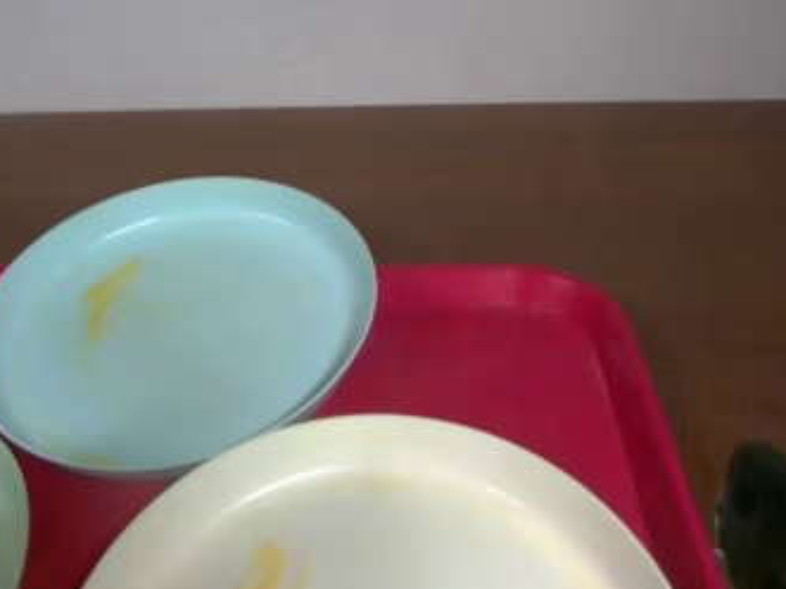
- Should you shift left or right to be lined up with the red tray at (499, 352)?
- right
- If the end effector travels 0.1 m straight along where it's pointed, does it stop short of the red tray? Answer yes or no.
- yes
